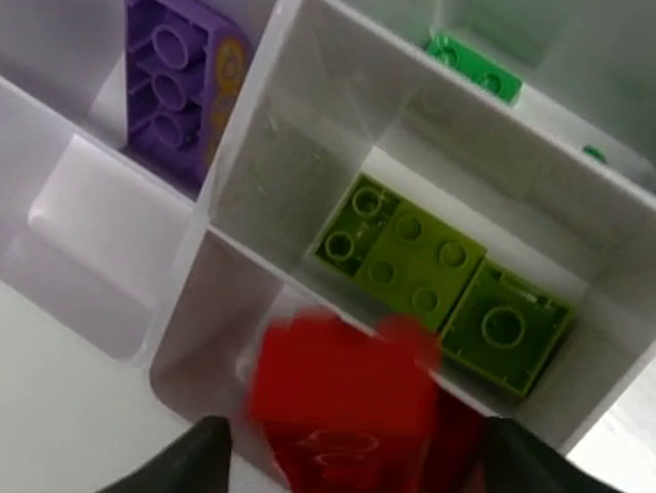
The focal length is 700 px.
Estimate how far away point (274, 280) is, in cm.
22.7
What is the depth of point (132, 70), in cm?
22.0
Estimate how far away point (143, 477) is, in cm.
10.8
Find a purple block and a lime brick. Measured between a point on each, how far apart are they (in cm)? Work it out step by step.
Purple block: pixel (185, 54), depth ≈ 20.5 cm
Lime brick: pixel (505, 326), depth ≈ 21.6 cm
Difference across the image ≈ 12.5 cm
Depth difference = 21.6 − 20.5 = 1.1 cm
Straight-line distance = √(difference across the image² + depth difference²) = √(12.5² + 1.1²) = 12.5 cm
